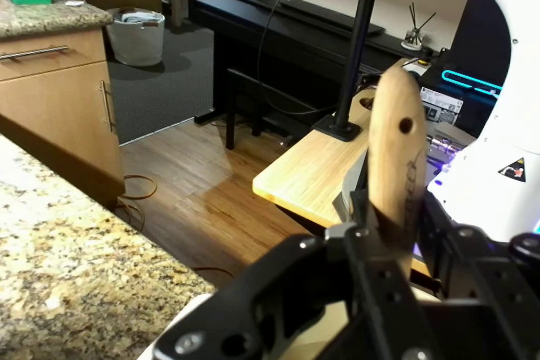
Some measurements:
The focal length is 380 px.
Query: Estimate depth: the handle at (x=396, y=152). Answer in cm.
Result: 14.3 cm
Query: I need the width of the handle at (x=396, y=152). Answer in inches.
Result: 0.9 in
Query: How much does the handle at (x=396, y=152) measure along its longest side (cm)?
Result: 7.3 cm
